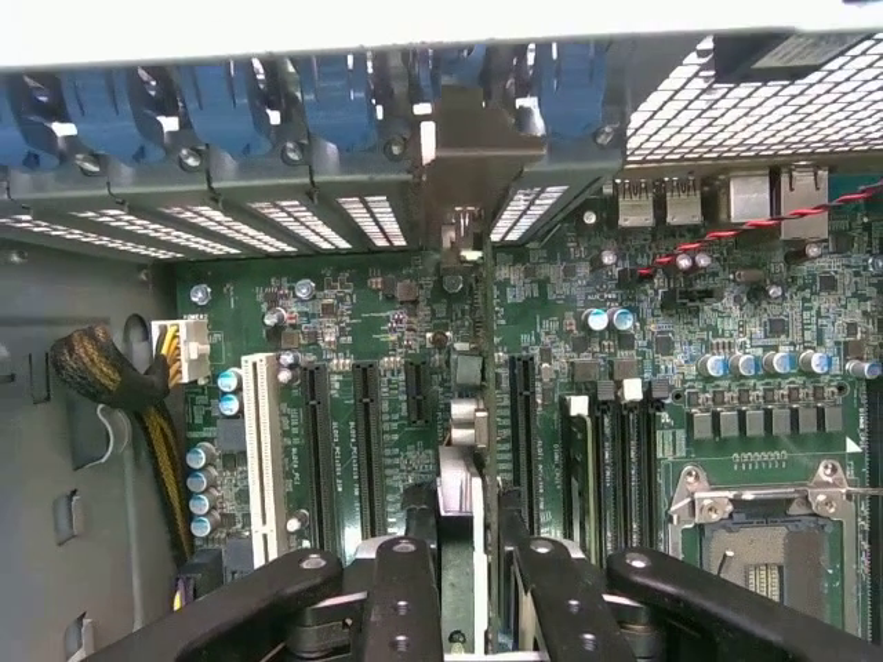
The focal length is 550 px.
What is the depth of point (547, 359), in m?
0.218
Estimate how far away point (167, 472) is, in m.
0.207
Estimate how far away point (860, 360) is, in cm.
21.8
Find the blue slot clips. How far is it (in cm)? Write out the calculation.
Pixel: (333, 104)
Edge pixels: (305, 107), (369, 98)
Apparent size = √((369 − 305)² + (107 − 98)²) = 65 px
Physical size ≈ 1.1 cm
Depth = focal length × physical size / apparent size = 550 × 1.1 / 65 = 9.3 cm
